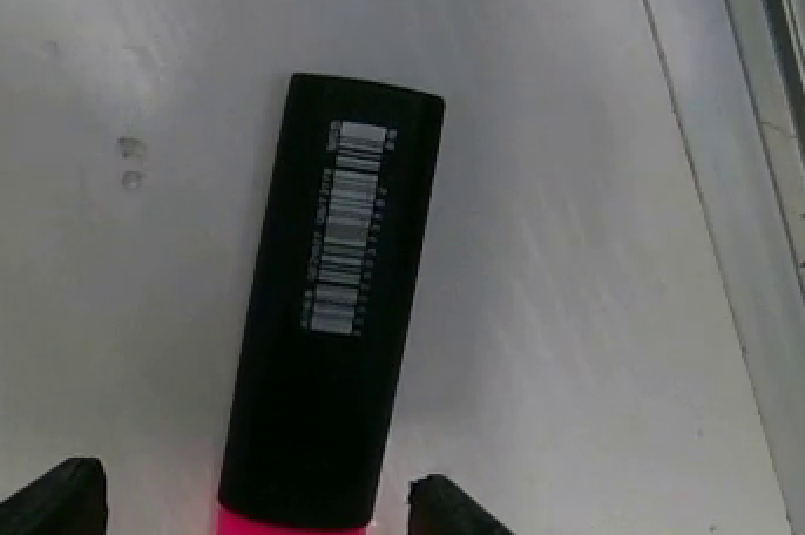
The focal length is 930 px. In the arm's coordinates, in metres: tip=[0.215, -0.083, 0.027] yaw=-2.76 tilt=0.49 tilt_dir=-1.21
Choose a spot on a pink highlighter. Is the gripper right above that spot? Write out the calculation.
Pink highlighter: pixel (355, 156)
Where the gripper would land: (254, 472)
Error right in the image: about 0.015 m
Error up in the image: about 0.052 m
Image right, in the arm's axes = (cos(yaw), sin(yaw)) = (cos(-2.76), sin(-2.76)) = (-0.928, -0.372)
Image up, in the arm's axes = (-sin(yaw), cos(yaw)) = (0.372, -0.928)
Move = error right * image right + error up * image up = 0.015 * (-0.928, -0.372) + 0.052 * (0.372, -0.928) = (0.005, -0.054) m
Goal = tip + move = (0.215, -0.083) + (0.005, -0.054) = (0.220, -0.137) m
Distance to move = sqrt(0.005^2 + (-0.054)^2) = 0.054 m
Lined up (within 0.02 m)? 0.054 >= 0.02, so no
